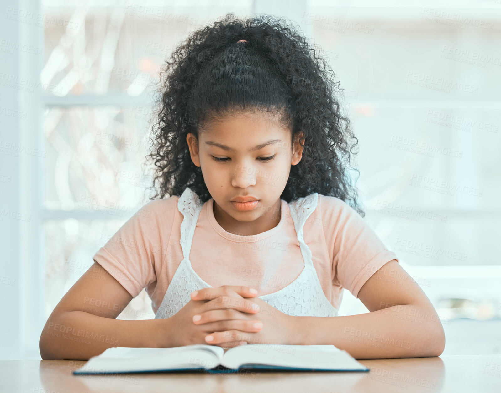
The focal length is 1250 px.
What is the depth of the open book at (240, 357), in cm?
137.3
